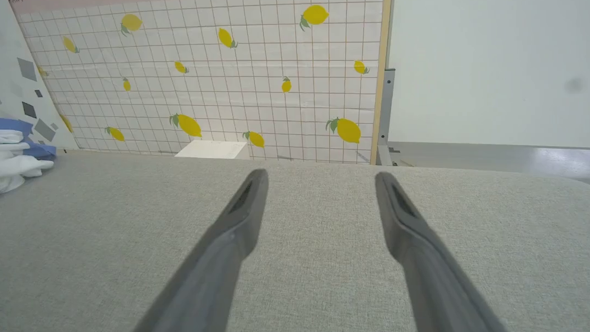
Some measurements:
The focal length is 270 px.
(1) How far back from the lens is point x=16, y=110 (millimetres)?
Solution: It's 1149 millimetres away.
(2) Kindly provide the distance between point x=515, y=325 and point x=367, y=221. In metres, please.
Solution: My estimate is 0.15 metres.
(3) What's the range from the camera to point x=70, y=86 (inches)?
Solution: Maybe 41 inches.
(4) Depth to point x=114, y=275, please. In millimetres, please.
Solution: About 265 millimetres.
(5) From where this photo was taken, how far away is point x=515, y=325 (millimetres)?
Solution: Close to 203 millimetres.
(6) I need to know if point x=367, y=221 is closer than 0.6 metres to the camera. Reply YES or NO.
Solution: YES.
